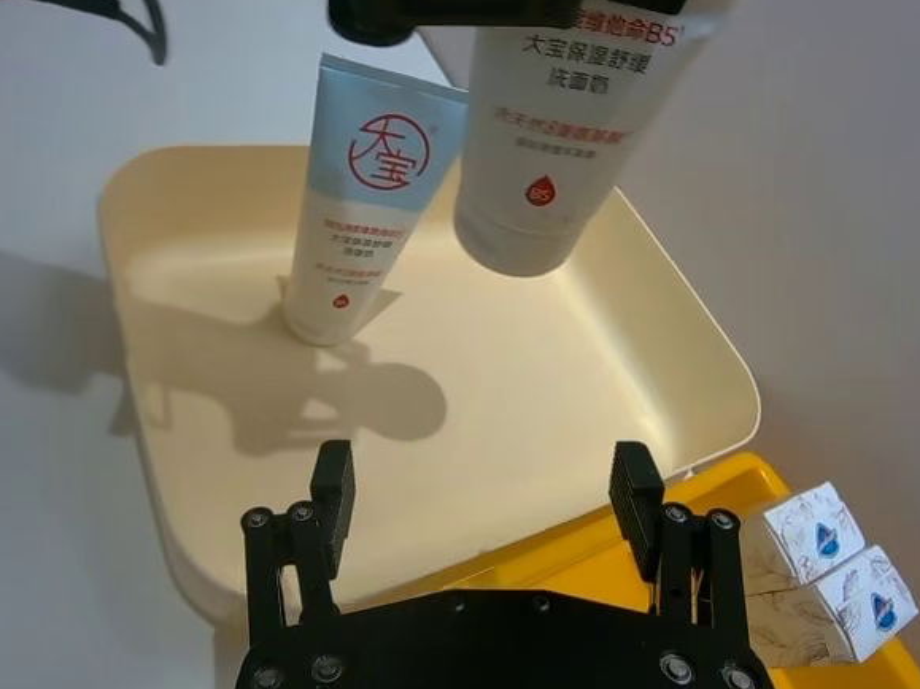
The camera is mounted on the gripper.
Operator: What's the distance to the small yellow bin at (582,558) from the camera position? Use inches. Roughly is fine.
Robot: 11 in
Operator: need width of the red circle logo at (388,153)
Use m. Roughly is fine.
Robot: 0.04 m
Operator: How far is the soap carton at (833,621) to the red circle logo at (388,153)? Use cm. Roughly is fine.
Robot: 29 cm
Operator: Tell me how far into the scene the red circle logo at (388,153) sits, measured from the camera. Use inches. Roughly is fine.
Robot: 11 in
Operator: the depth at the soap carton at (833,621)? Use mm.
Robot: 276 mm
